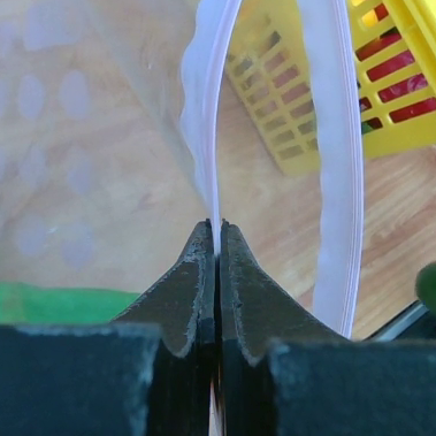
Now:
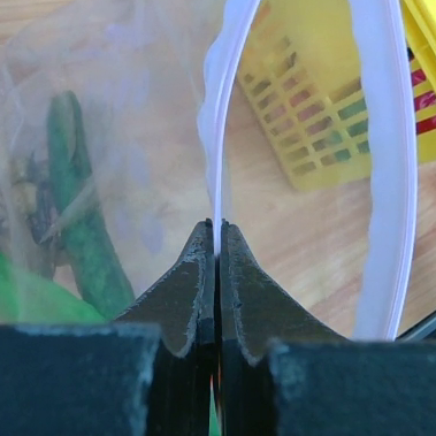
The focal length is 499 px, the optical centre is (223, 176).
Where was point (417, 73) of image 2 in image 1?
[405, 53]
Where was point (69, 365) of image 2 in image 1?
on the gripper
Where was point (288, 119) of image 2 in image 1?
[272, 100]
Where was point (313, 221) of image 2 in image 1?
[302, 205]
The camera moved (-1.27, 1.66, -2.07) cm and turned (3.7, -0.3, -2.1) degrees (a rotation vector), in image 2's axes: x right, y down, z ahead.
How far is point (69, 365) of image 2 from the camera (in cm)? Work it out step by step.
In image 1: it moves with the camera, so can't triangulate
Estimated depth ≈ 3.3 cm
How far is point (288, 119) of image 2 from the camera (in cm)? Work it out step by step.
In image 1: (272, 100)
Lens distortion: small
With the camera's turn undone = (272, 100) rotated by (-3.7, 0.3, 2.1) degrees = (276, 135)
Shift in y = 135 - 119 = 16 px
Pixels from centre = 135 - 176 = -41 px
Depth = (focal length · move down - pixels from centre · move ahead) / shift = (499 · 1.66 - (-41) · (-2.07)) / 16 = (828.34 - 84.87) / 16 = 743.47 / 16 = 46.5 cm
